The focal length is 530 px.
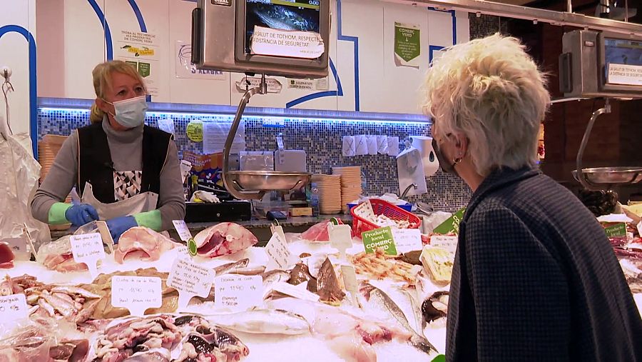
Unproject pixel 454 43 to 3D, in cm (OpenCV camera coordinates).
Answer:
(141, -146, 557)

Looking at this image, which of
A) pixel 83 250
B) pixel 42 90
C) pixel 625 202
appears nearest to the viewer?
pixel 83 250

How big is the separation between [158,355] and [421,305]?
2.71ft

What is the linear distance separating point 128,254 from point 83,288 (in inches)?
18.8

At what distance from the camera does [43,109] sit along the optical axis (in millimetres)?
4473

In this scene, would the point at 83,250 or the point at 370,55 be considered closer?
the point at 83,250

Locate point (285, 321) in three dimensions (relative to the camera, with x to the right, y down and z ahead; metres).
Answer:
(-0.09, 0.38, 1.42)

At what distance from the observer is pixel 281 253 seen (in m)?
1.99

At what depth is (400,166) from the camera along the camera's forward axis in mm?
5785

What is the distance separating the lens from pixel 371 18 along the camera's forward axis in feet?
16.9

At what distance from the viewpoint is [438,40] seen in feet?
18.0

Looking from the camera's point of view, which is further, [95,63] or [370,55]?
[370,55]

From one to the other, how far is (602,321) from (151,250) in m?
1.62

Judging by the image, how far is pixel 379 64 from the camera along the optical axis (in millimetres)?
5211

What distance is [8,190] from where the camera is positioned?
125 inches

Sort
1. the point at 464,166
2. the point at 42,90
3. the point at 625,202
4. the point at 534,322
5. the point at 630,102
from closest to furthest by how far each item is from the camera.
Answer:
the point at 534,322 → the point at 464,166 → the point at 42,90 → the point at 625,202 → the point at 630,102

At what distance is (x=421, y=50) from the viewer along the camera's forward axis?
17.7 ft

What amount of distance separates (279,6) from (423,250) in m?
1.10

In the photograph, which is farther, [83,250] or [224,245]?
[224,245]

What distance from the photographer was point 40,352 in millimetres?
1182

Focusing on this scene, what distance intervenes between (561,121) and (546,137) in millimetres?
304

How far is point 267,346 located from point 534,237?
0.71 meters

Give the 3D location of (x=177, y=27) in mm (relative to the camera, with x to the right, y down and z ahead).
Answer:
(-1206, -1286, 4418)
